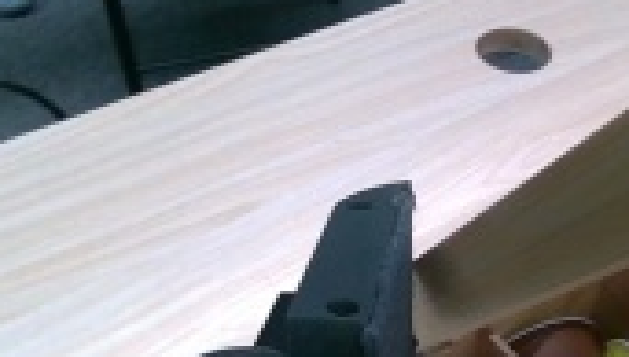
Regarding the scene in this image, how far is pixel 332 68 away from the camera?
0.505 metres

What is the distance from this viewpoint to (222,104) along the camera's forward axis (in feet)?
1.577

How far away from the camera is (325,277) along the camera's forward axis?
0.082 m

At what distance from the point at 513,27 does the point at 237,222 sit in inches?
9.54

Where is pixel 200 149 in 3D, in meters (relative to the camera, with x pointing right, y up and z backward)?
(-0.059, 0.015, -0.455)

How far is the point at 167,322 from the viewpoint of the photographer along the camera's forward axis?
372mm

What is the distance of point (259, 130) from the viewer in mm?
463

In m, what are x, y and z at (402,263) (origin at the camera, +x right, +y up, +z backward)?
(0.010, -0.010, -0.092)

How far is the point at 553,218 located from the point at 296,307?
1.06 inches

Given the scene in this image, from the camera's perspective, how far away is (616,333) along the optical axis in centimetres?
30.6

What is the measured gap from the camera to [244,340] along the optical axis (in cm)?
36.0

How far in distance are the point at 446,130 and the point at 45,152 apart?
215 mm

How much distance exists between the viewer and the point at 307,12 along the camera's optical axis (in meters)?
1.666

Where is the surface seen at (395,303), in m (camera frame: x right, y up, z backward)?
(0.009, -0.014, -0.087)

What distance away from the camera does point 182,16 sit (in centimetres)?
166.3

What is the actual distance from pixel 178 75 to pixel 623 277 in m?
1.308

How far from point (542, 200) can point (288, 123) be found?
0.391m
